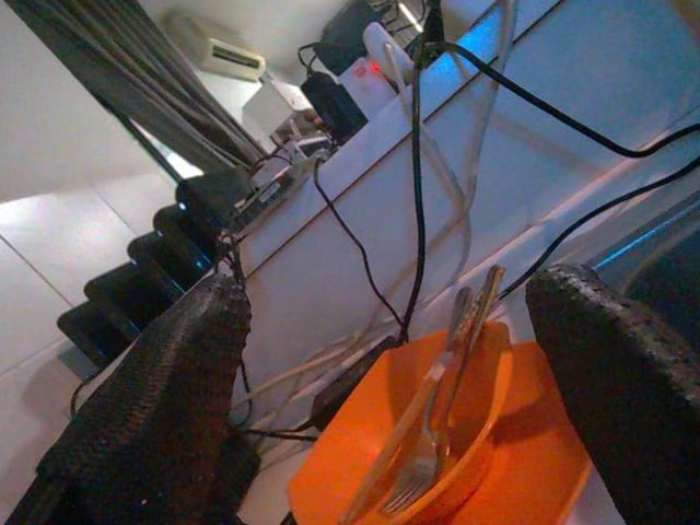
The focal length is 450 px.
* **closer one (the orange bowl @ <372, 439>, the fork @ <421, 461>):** fork
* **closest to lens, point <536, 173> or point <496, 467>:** point <496, 467>
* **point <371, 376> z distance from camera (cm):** 39.6
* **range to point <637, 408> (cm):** 6.7
